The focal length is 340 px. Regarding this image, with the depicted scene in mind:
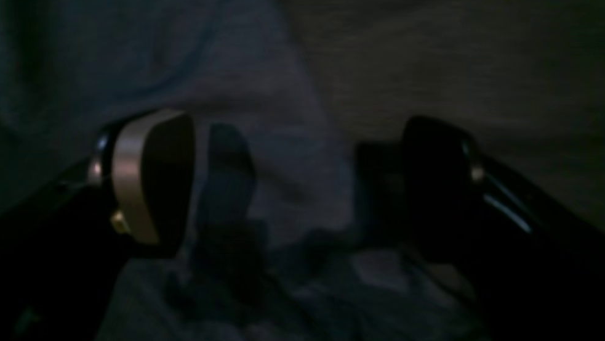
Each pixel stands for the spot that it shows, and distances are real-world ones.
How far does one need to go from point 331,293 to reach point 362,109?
0.257ft

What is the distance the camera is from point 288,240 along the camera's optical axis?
146 millimetres

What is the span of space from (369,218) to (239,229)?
56mm

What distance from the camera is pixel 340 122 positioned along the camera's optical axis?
5.32 inches

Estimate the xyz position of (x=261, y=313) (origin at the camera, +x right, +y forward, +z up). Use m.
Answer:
(-0.019, 0.152, -0.064)

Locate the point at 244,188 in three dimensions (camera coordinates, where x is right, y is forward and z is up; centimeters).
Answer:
(-2.5, 14.6, -0.8)

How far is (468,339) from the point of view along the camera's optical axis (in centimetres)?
13.8

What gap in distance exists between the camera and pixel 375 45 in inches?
5.03

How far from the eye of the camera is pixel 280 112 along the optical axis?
0.139 metres

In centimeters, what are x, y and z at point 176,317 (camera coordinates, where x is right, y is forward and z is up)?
(-6.0, 16.0, -7.0)

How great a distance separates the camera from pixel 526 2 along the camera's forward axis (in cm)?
11.7

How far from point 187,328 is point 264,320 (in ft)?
0.129

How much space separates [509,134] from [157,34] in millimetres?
146

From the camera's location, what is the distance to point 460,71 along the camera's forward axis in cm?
12.4

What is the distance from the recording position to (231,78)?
14.0 cm

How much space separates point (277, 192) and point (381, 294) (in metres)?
0.061

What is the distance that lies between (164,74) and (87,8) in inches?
1.83

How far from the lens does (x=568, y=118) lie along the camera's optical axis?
12.1 cm
